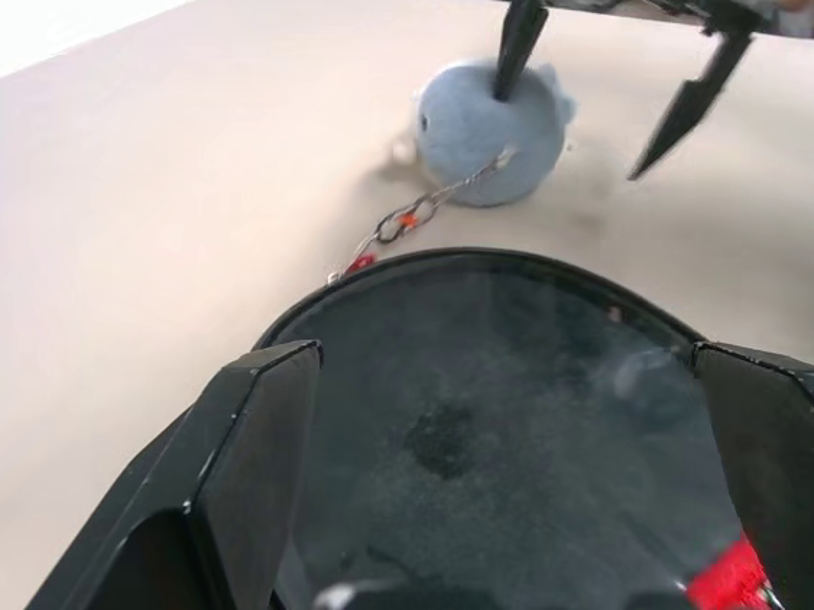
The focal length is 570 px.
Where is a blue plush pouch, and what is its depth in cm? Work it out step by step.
Pixel: (490, 127)
Edge pixels: (416, 129), (564, 140)
Size in the image = √((564 − 416)² + (140 − 129)²) = 148 px
Physical size ≈ 7.7 cm
Distance = focal length × physical size / size in the image = 570 × 7.7 / 148 = 29.7 cm
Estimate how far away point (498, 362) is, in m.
0.218
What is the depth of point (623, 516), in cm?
18.1
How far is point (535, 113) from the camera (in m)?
0.285
